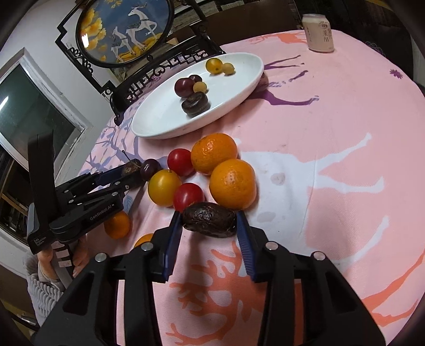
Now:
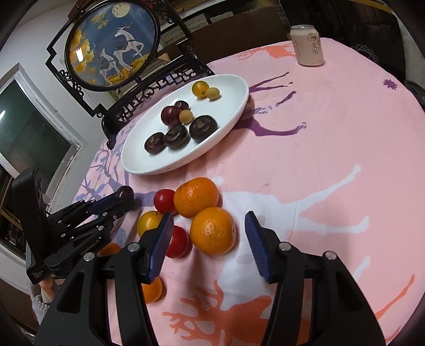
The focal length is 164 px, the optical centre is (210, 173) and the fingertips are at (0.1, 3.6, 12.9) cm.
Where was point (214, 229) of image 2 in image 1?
[238, 175]
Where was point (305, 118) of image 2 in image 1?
[318, 92]
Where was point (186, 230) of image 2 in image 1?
[202, 188]
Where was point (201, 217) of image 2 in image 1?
[222, 166]
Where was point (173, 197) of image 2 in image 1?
[189, 153]
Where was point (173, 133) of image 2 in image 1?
[190, 100]
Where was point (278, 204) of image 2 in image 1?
[297, 162]
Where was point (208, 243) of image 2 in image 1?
[230, 191]
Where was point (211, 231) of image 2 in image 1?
[235, 178]
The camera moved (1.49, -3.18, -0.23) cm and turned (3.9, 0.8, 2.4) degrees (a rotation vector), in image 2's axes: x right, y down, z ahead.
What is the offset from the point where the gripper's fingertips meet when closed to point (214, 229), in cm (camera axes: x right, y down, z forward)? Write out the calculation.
In image 1: (238, 175)
Lens distortion: small
Corrected for the turn = (238, 175) rotated by (-3.9, -0.8, -2.4) degrees = (236, 185)
Shift in y = 185 − 229 = -44 px
Pixels from centre = 185 − 173 = 12 px
Depth = (focal length × move down − pixels from centre × move ahead) ÷ shift = (164 × (-3.18) − 12 × (-0.23)) ÷ (-44) = (-521.52 − (-2.76)) ÷ (-44) = -518.76 ÷ (-44) = 11.8 cm
Right of the camera = (x − centre x) × depth ÷ focal length = (214 − 210) × 11.8 ÷ 164 = 0.3 cm
Down from the camera = (y − centre y) × depth ÷ focal length = (229 − 173) × 11.8 ÷ 164 = 4.0 cm
Offset = (right, down, depth) − fingertips = (0.3, 4.0, 11.8) − (0.1, 3.6, 12.9) = (0.2, 0.4, -1.1) cm
Would the fingertips close on that exact spot? yes
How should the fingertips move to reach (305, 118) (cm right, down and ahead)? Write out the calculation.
In image 1: (318, 92)
Lens distortion: too large to triangulate
Estimated depth ≈ 17.4 cm
Right of the camera ≈ 12.1 cm
Down from the camera ≈ -7.1 cm
Offset = (right, down, depth) − fingertips = (12.1, -7.1, 17.4) − (0.1, 3.6, 12.9) = (12.0, -10.7, 4.5) cm
Would the fingertips close on that exact spot? no
